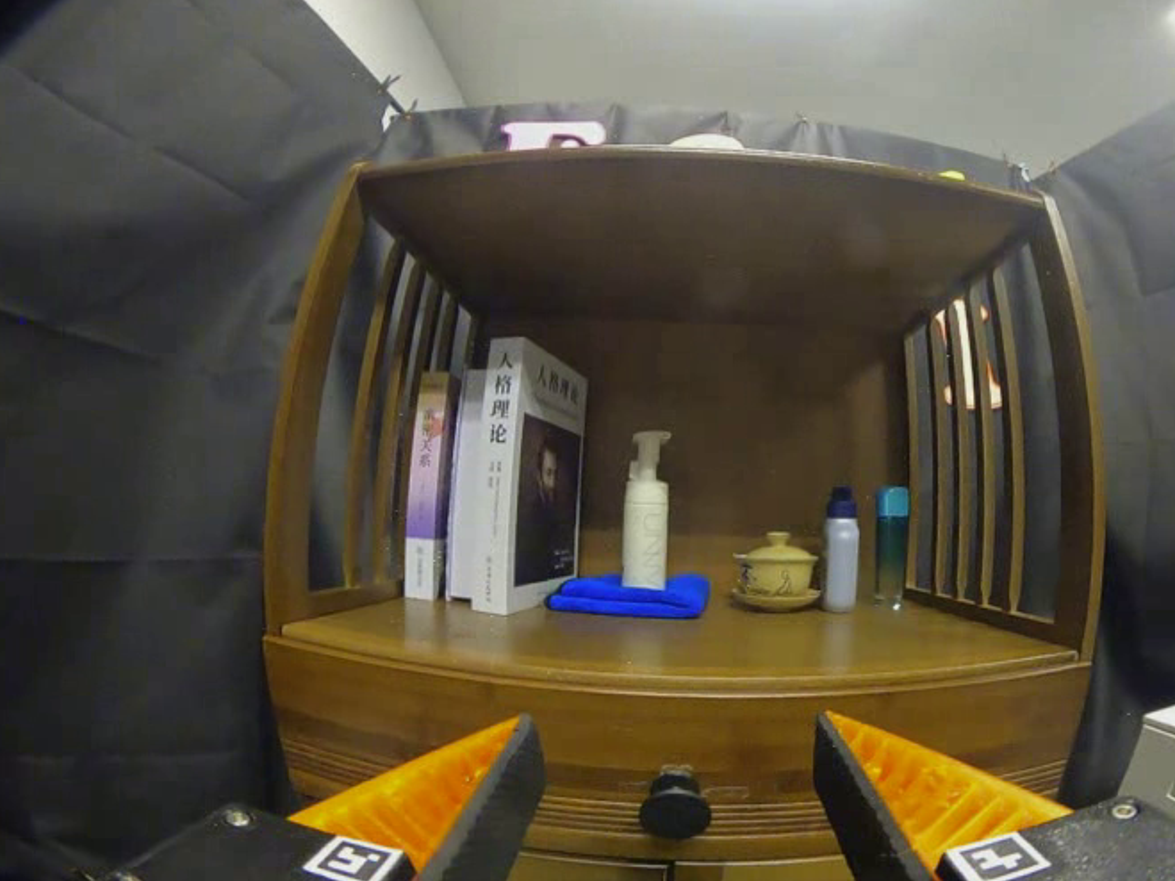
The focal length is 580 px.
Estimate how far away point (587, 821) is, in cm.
27.7
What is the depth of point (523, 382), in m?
0.49
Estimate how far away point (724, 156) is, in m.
0.34
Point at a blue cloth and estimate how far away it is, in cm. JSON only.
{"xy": [594, 592], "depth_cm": 49.1}
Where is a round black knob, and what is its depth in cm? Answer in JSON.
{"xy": [673, 815], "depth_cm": 24.9}
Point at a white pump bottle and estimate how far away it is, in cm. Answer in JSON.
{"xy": [649, 494], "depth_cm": 56.2}
